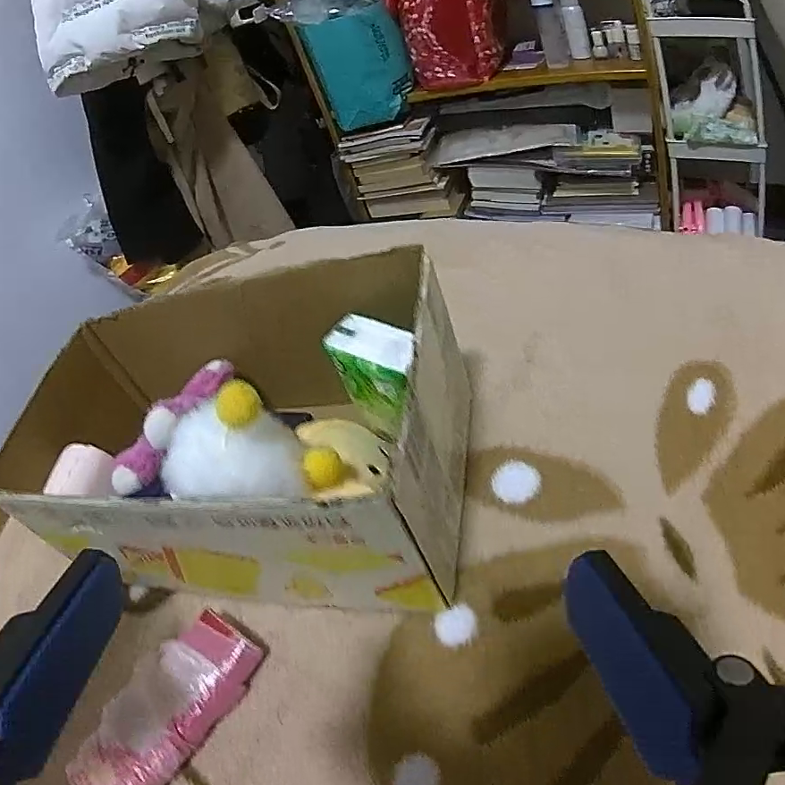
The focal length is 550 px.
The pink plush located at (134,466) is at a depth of 27.8 centimetres.
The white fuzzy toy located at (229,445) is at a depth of 19.7 centimetres.
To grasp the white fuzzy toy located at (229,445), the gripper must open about 5.0 centimetres.
